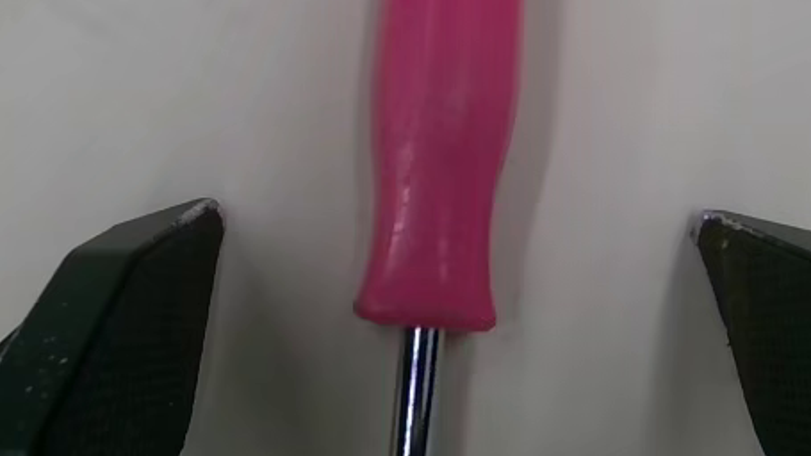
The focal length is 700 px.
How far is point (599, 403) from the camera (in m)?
0.10
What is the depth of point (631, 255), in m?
0.10
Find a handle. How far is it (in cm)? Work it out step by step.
Pixel: (455, 50)
Endpoints: (379, 29), (521, 44)
Apparent span = √((521 - 379)² + (44 - 29)²) = 143 px
Physical span ≈ 1.9 cm
Distance from the camera = focal length · physical span / apparent span = 700 · 1.9 / 143 = 9.3 cm
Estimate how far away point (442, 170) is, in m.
0.09
